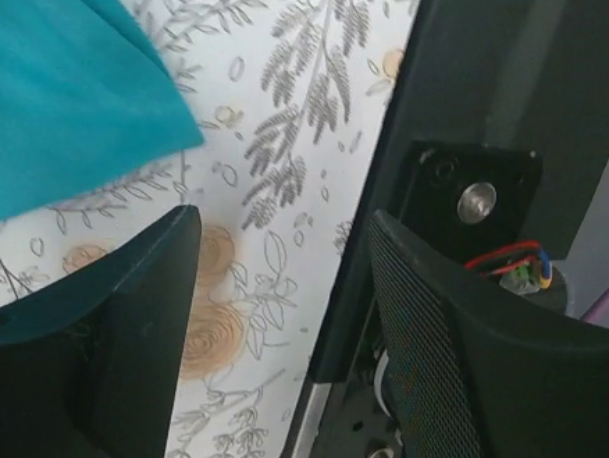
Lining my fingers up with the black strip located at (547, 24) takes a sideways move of 10.8 cm right.
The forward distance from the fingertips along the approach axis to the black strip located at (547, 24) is 10.1 cm.
